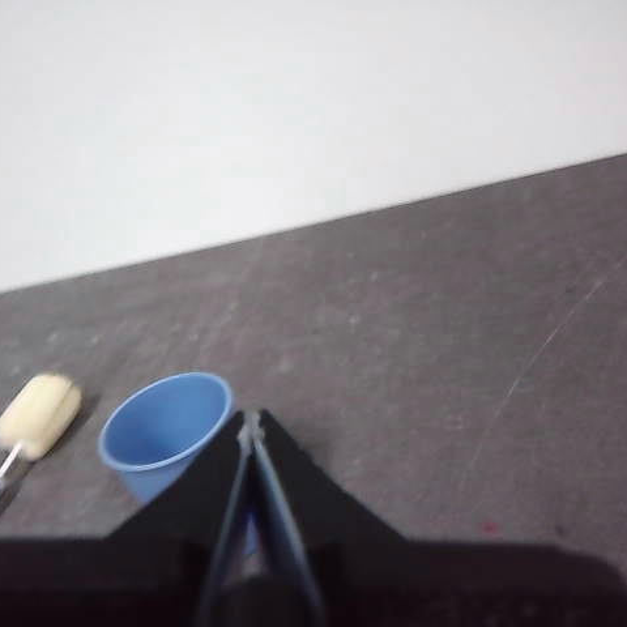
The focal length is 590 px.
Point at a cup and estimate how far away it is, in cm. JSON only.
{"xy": [165, 426], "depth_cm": 38.7}
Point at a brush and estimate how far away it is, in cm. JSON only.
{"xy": [21, 443], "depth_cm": 53.0}
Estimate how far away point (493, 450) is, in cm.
38.4
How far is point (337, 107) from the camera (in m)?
0.718
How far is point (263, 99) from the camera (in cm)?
73.0
